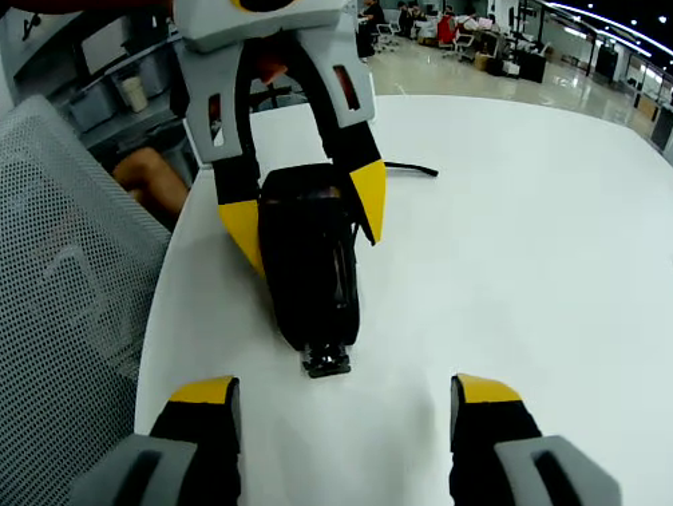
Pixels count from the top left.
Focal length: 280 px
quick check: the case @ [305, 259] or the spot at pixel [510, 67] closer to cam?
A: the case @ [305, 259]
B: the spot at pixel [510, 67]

A: the case @ [305, 259]

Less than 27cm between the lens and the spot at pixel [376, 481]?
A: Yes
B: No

A: Yes

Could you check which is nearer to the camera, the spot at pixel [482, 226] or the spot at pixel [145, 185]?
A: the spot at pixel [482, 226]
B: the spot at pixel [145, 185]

A: the spot at pixel [482, 226]

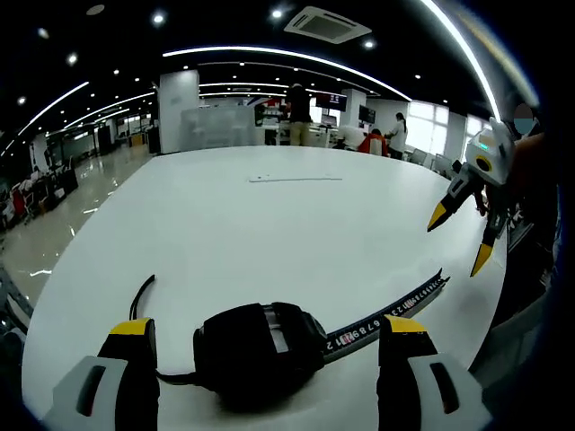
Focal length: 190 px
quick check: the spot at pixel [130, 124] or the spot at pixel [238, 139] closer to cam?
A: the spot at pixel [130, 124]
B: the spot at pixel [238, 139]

B: the spot at pixel [238, 139]

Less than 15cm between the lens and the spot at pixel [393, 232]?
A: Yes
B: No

B: No

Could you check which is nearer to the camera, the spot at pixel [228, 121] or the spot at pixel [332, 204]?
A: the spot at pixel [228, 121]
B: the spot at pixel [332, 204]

B: the spot at pixel [332, 204]

